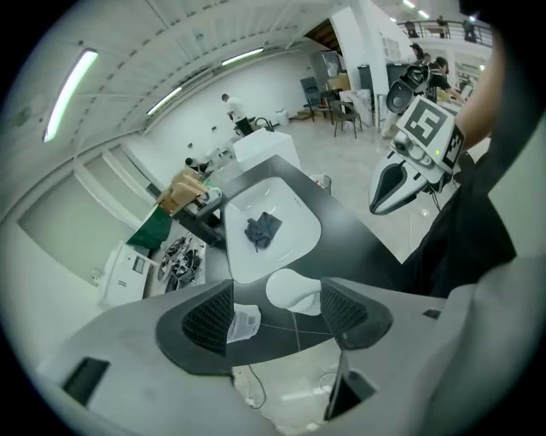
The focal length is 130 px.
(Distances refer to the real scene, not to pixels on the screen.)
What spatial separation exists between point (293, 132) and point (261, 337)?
415.4 cm

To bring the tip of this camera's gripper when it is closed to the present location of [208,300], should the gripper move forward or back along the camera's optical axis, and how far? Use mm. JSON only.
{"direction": "back", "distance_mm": 52}

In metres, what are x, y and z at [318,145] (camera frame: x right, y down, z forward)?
(0.844, -1.442, 2.296)

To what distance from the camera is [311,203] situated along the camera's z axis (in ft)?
1.296

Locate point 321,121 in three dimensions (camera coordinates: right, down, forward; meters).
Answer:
(1.334, -2.859, 3.184)

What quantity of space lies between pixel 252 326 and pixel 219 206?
33.4 cm

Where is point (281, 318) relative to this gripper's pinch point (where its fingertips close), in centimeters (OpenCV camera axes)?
(0.3, 15.9, 12.0)

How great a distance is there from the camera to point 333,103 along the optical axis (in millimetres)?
2077

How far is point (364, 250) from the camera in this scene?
250mm

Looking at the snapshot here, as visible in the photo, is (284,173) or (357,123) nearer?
(284,173)

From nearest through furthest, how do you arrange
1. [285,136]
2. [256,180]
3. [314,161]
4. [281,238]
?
[281,238] < [256,180] < [285,136] < [314,161]

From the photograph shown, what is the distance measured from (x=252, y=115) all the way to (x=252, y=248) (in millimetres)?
5004

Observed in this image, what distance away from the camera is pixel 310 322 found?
207 millimetres

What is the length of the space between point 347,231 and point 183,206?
455mm

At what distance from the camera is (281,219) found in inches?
22.49

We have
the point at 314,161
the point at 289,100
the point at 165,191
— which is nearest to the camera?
the point at 314,161

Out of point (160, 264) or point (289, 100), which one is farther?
point (289, 100)

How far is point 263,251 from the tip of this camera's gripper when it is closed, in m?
0.430

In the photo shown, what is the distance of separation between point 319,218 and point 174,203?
3.512 metres

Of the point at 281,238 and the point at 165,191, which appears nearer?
the point at 281,238

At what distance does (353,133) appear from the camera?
2.158 m

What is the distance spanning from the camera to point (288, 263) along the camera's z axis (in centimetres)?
30.5

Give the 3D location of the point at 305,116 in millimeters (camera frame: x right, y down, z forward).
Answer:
(1023, -3496, 3707)

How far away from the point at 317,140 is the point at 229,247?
284.4 cm

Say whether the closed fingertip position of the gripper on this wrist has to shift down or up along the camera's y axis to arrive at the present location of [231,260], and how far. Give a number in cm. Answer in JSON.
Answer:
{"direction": "down", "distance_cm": 8.3}

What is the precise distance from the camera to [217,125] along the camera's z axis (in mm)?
3785

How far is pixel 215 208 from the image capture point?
15.10 inches
